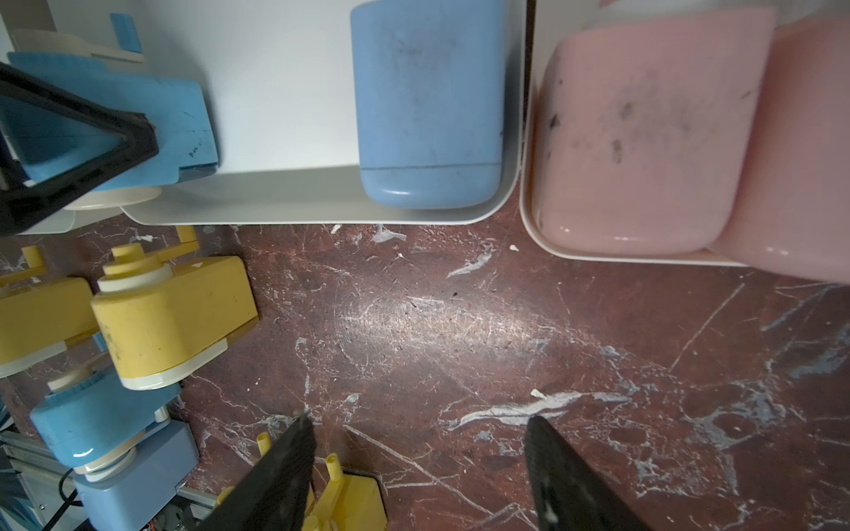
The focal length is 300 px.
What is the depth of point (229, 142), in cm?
21.6
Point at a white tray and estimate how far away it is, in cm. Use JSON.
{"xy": [264, 52], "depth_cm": 19.0}
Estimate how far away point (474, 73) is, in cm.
9.5
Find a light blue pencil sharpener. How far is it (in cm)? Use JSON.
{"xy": [110, 434], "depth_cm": 25.9}
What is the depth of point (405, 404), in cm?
24.5
